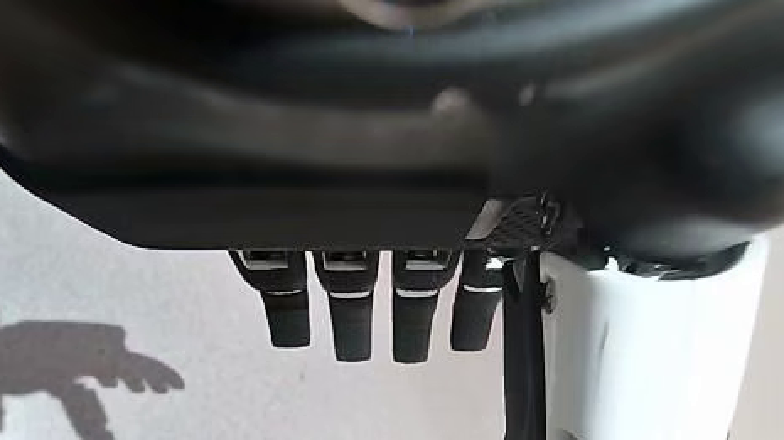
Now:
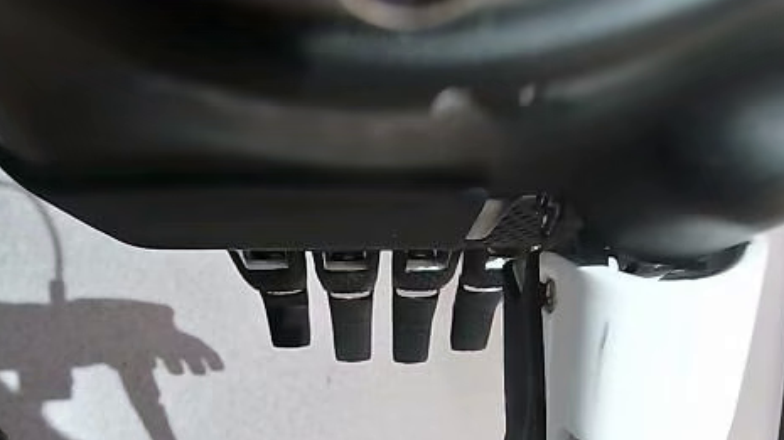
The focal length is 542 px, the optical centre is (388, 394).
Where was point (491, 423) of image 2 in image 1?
[458, 426]
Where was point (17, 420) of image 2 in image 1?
out of view
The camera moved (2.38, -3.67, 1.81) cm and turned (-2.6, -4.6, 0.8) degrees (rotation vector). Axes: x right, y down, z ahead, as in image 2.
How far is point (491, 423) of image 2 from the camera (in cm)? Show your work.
Match in image 1: (458, 426)
Lens distortion: small
With the camera's turn undone = (458, 426) rotated by (2.6, 4.6, -0.8) degrees = (503, 400)
Shift in y = 400 - 423 = -23 px
Pixels from centre = 400 - 394 = 6 px
Depth = (focal length * move down - pixels from centre * move ahead) / shift = (542 * (-3.67) - 6 * 1.81) / (-23) = (-1989.14 - 10.86) / (-23) = -2000 / (-23) = 87.0 cm
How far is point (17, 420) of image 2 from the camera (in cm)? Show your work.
Match in image 1: out of view, so can't triangulate
Estimated depth: about 52.8 cm
